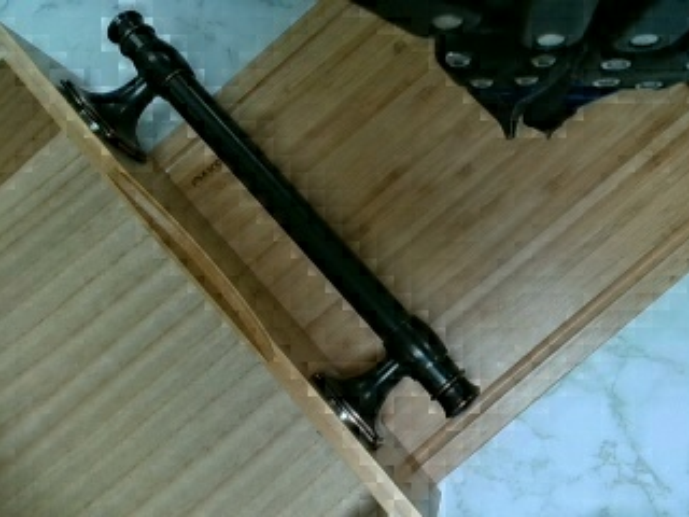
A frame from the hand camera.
- Is the black bar handle at [296, 227] nearer the camera than the spot at [197, 184] is? (Y/N)
- Y.
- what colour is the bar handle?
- The bar handle is black.
- From this vantage point, how far off is the spot at [631, 231]?
- Approximately 0.407 meters.
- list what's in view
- A bar handle with two round mounts, wooden boards, a marble-look surface and part of a gripper at the top edge.
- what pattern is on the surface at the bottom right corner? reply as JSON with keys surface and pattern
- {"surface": "bottom right corner", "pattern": "marble-like veining"}
- Is the spot at [315, 362] more than 0.6 meters from where the picture was taken? (Y/N)
- N.
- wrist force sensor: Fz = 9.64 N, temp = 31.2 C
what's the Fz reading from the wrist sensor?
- 9.64 N
